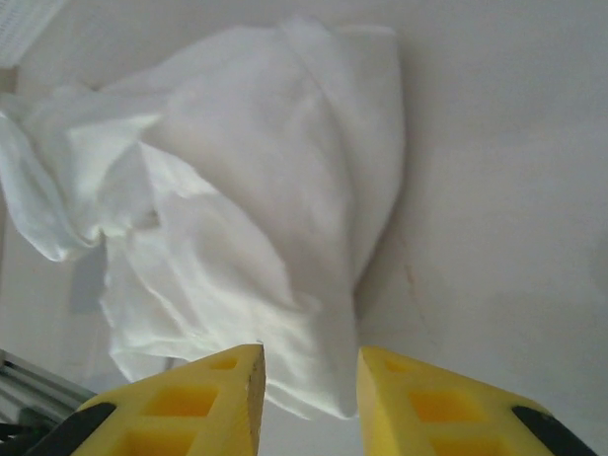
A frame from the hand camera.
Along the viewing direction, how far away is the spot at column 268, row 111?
About 17.0 cm from the camera.

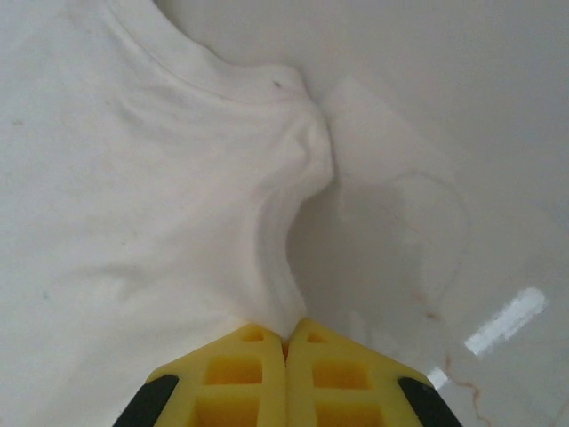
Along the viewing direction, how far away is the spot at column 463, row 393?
About 16.7 cm from the camera.

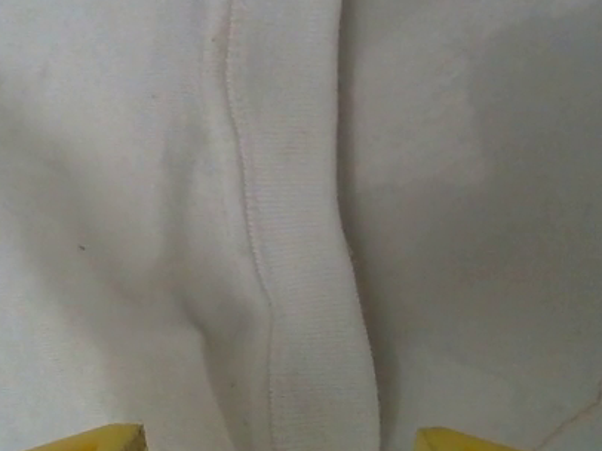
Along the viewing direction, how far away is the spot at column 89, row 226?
About 14.4 cm from the camera.

